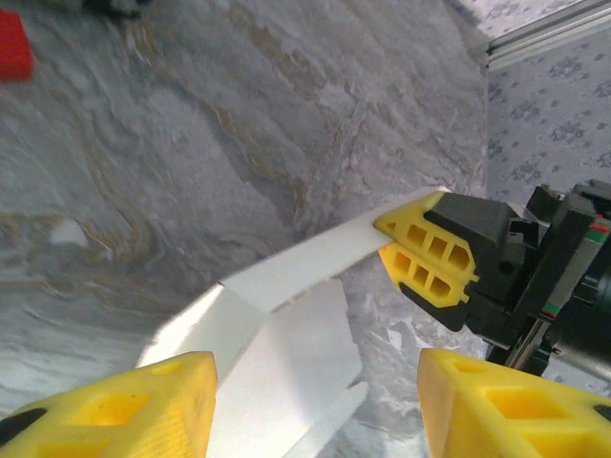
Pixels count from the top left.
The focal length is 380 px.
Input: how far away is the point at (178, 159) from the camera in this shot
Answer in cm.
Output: 29.8 cm
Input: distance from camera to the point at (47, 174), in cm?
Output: 24.2 cm
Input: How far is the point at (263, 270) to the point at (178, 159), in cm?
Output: 18.4 cm
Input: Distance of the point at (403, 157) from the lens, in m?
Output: 0.487 m
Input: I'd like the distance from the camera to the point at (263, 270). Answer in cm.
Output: 15.3 cm
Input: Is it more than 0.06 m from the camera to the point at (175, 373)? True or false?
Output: true
